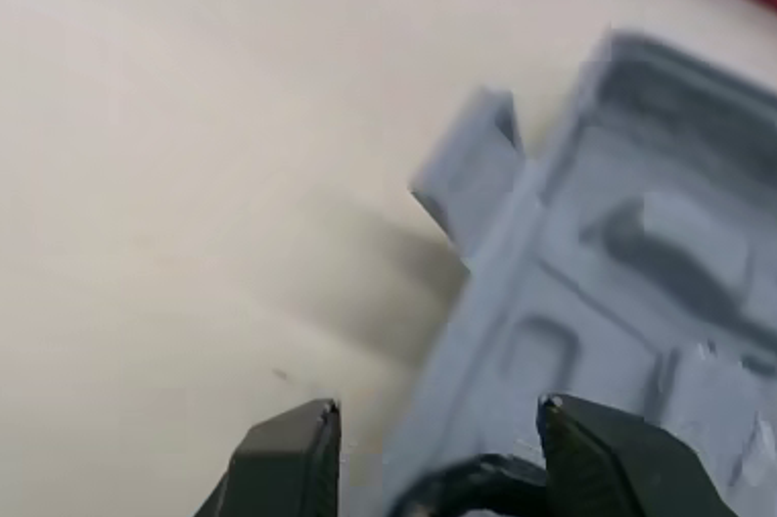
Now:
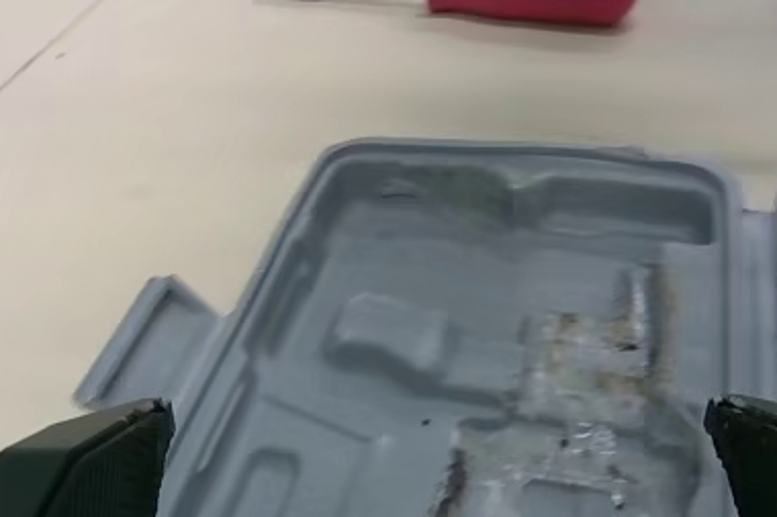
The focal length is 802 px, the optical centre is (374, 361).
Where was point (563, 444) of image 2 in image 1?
out of view
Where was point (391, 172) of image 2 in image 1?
[660, 83]
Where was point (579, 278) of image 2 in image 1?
out of view
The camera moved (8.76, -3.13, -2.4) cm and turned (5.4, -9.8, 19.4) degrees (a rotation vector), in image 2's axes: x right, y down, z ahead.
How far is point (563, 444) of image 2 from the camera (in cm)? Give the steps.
Match in image 1: out of view, so can't triangulate
Estimated depth ≈ 17.9 cm
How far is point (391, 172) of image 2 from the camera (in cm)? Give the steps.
Match in image 1: (660, 83)
Lens distortion: small
With the camera's turn undone = (660, 83) rotated by (-5.4, 9.8, -19.4) degrees = (707, 44)
Shift in x = 707 − 391 = 316 px
Pixels from centre = 707 − 374 = 333 px
Depth = (focal length × move right − pixels from centre × move ahead) ÷ shift = (802 × 8.76 − 333 × (-2.4)) ÷ 316 = (7025.52 − (-799.2)) ÷ 316 = 7824.72 ÷ 316 = 24.8 cm
